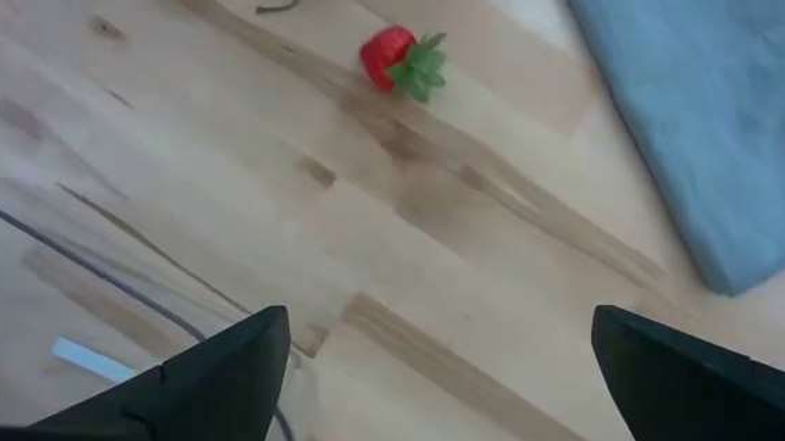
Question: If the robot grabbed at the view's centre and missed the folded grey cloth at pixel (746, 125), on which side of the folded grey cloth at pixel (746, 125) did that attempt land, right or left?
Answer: left

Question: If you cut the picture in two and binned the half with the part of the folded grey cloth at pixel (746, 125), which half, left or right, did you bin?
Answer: right

